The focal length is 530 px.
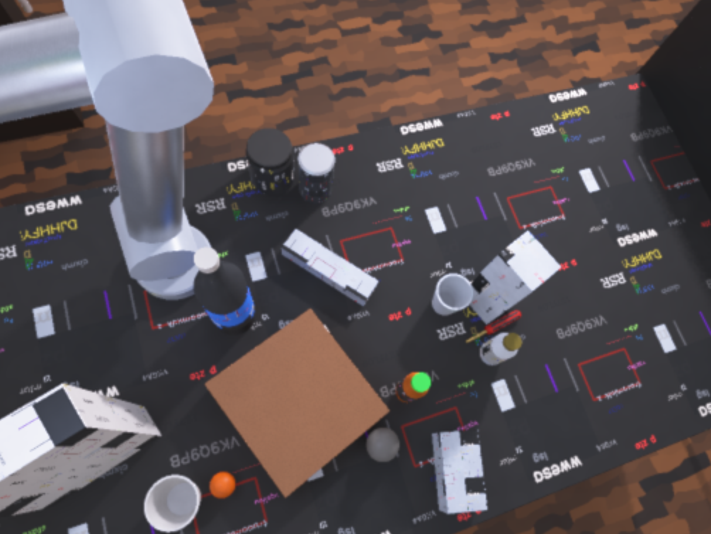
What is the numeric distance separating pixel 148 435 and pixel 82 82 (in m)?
0.549

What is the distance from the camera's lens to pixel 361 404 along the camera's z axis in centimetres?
89.4

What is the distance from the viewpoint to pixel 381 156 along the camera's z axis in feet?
3.681

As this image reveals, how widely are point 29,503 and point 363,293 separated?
0.585 m

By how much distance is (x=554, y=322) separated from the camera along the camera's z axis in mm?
1033

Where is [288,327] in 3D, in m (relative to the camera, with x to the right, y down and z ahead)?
(-0.116, 0.106, 0.927)

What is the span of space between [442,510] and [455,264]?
45.7cm

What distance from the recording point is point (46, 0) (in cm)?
213.9

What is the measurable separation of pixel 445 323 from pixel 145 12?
0.724 m

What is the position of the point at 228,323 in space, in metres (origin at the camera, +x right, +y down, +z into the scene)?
(-0.208, 0.094, 0.886)

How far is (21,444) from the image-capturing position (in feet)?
1.934

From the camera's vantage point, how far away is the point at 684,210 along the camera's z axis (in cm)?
114.8

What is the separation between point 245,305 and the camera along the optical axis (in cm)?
85.6

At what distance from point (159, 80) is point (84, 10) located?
0.270 ft

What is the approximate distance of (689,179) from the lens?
117.7cm

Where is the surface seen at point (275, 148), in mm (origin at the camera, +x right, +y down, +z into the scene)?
(-144, -216, 977)

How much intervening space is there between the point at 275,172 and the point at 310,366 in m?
0.358

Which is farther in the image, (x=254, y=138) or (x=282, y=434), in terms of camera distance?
(x=254, y=138)

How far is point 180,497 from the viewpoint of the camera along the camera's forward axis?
871 mm
